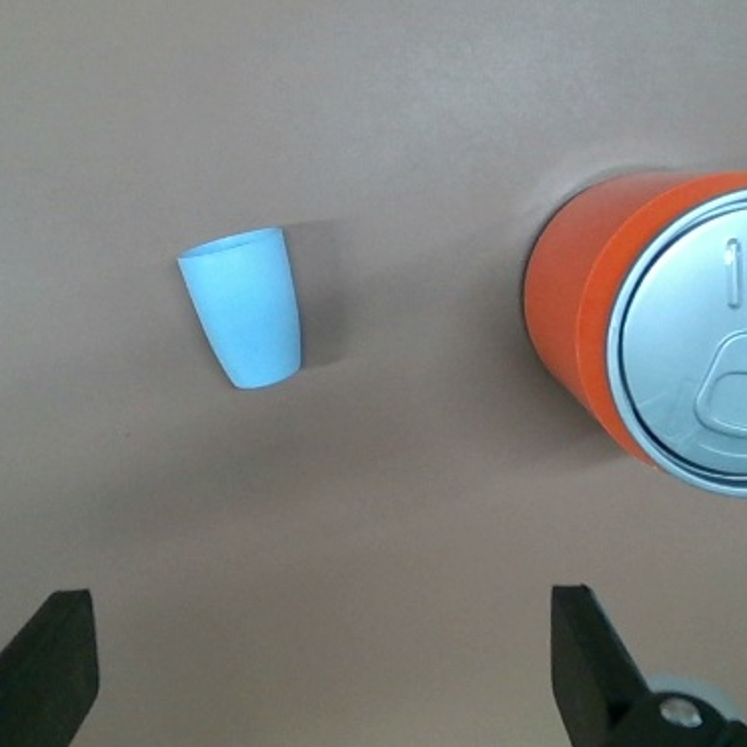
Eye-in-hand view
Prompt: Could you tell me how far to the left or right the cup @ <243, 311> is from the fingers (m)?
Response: Left 0.079 m

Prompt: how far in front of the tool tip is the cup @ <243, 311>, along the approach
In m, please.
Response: 0.391 m

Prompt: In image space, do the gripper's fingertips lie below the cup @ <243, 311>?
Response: Yes

